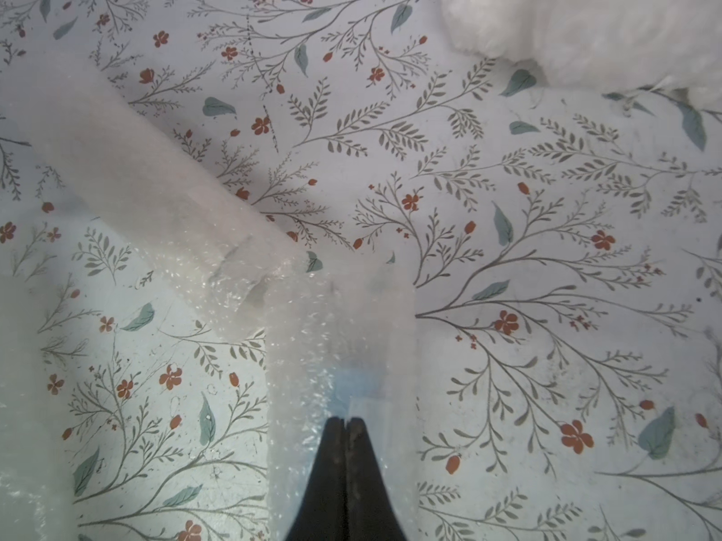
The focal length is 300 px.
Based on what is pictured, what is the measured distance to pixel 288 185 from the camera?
0.246 meters

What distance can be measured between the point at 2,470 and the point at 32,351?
7.6 centimetres

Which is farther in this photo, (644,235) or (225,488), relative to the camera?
(644,235)

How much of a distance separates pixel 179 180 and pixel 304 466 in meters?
0.185

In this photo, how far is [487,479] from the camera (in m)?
0.200

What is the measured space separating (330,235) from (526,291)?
0.149 meters

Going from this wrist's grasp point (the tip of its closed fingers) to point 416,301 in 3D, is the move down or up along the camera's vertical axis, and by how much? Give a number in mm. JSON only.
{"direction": "up", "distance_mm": 28}

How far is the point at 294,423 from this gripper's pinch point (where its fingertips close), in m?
0.111

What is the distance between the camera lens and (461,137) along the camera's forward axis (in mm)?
249

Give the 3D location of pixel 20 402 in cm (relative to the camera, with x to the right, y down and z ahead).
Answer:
(-20.9, 7.6, 17.5)

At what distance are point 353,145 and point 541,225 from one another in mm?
157

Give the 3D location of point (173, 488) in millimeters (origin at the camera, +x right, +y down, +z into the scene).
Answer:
(-131, 141, 205)

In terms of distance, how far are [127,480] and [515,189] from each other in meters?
0.347

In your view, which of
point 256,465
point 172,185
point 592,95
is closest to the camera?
point 172,185

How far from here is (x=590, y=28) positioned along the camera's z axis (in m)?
0.170

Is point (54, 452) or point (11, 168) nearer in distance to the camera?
point (54, 452)

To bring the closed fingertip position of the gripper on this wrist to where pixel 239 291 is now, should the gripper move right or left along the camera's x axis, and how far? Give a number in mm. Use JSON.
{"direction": "left", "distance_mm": 64}

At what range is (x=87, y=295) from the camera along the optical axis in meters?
0.233

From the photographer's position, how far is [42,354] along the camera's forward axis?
225mm

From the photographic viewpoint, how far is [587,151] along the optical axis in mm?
243

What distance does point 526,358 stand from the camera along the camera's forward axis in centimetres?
21.5

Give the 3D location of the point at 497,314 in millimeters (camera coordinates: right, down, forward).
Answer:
(97, 29, 221)

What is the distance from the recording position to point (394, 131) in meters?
0.252

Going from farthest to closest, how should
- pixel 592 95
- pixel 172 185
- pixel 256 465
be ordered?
pixel 592 95 > pixel 256 465 > pixel 172 185

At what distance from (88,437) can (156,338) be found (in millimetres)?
79

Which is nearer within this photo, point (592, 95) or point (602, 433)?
point (602, 433)

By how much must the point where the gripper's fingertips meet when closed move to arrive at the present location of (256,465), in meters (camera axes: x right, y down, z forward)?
(-0.068, 0.076, 0.111)
